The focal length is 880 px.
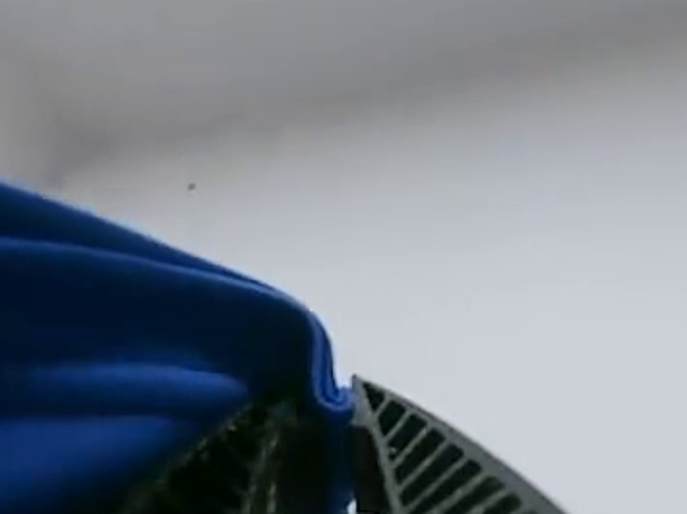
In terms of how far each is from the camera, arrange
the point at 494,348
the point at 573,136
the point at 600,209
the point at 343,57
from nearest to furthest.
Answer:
the point at 494,348, the point at 600,209, the point at 573,136, the point at 343,57

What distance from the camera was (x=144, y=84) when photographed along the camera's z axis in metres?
0.93

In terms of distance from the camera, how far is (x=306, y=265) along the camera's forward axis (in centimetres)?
61.4

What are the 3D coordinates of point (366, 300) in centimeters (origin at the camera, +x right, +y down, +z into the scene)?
(1.5, 2.8, 55.4)

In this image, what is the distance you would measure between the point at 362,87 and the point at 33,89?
0.36 meters

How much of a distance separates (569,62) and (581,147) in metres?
0.16

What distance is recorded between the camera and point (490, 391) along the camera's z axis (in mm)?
444

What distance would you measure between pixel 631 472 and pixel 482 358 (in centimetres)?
11.5

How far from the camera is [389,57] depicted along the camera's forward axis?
83.6 cm

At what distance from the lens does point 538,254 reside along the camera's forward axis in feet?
1.74

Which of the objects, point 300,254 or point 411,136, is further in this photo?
point 411,136

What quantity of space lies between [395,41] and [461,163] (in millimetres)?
209

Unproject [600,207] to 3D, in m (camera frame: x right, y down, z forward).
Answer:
(0.163, -0.031, 0.551)

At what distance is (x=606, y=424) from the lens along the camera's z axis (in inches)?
15.72

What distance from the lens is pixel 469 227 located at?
23.08 inches

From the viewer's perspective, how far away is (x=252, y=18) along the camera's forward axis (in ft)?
2.77

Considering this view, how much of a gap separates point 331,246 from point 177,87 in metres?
0.38

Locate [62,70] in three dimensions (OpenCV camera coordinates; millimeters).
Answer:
(-292, -195, 942)

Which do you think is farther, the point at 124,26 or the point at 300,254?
the point at 124,26

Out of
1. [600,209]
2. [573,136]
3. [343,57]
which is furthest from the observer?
[343,57]

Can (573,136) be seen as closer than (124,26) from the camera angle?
Yes

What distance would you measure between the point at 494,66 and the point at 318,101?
0.591 ft

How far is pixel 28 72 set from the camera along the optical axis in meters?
0.95
